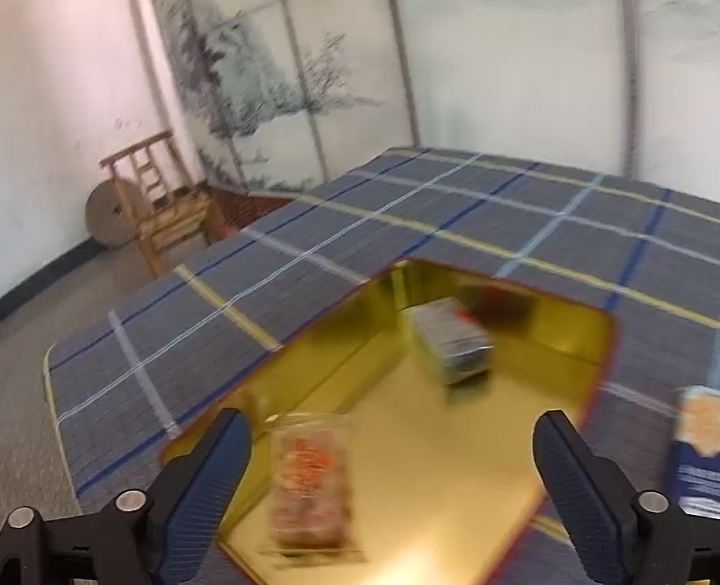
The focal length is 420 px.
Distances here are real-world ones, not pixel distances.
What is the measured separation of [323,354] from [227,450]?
0.200m

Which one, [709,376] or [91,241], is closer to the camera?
[709,376]

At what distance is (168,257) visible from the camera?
1950 millimetres

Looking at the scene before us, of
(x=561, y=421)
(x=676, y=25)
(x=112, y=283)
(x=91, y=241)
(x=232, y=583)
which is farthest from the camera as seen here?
(x=91, y=241)

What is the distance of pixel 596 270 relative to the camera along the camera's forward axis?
34.7cm

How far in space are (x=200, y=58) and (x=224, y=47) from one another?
187mm

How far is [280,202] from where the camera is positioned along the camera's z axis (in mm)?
1666

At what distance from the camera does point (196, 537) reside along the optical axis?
74 mm

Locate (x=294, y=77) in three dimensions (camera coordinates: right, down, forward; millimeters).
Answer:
(-218, -690, 1231)

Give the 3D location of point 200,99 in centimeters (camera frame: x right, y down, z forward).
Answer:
(-71.0, -84.3, 163.1)

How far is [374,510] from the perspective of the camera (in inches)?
8.50

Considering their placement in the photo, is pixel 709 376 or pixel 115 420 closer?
pixel 709 376

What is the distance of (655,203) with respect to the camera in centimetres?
43.0

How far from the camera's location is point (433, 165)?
25.82 inches

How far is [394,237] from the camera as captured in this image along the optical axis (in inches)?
18.50

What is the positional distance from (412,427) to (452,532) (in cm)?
7.8

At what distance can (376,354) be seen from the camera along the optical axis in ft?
1.050

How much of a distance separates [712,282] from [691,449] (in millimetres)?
211

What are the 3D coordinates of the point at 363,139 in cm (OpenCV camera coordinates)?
(0.5, -42.6, 112.7)

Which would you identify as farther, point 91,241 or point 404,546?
point 91,241

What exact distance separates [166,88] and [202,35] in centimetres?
142.2

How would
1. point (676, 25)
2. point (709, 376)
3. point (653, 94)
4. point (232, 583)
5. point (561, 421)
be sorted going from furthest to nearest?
point (653, 94), point (676, 25), point (709, 376), point (232, 583), point (561, 421)

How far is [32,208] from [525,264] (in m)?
3.037
